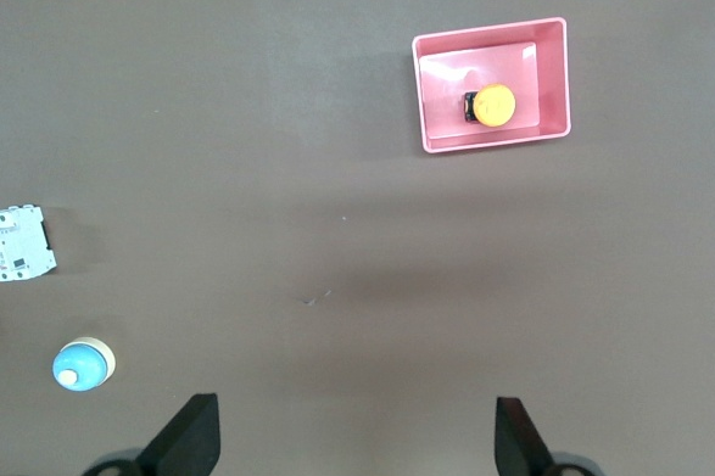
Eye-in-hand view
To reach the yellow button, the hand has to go right.
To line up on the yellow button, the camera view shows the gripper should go up.
